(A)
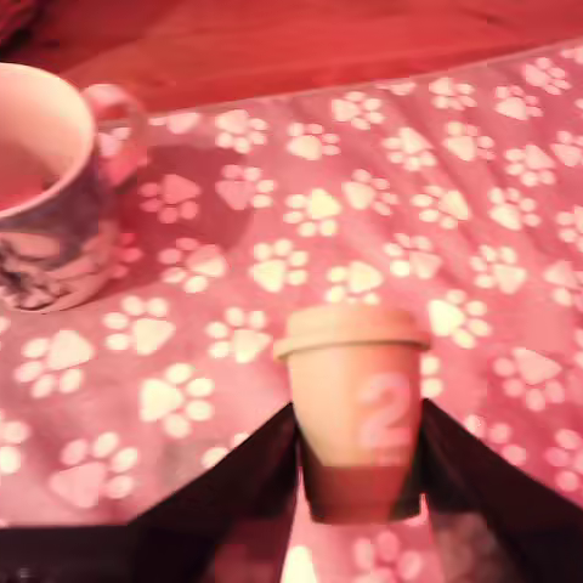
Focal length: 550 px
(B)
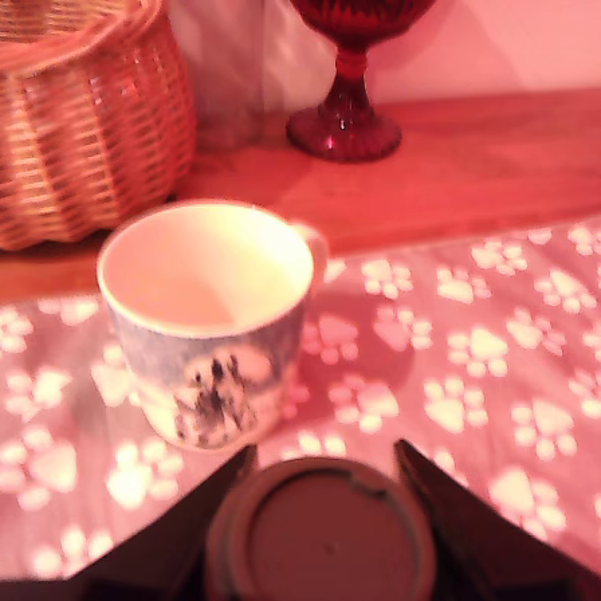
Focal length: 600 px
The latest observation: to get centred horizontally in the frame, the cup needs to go right.
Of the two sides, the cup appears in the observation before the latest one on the left.
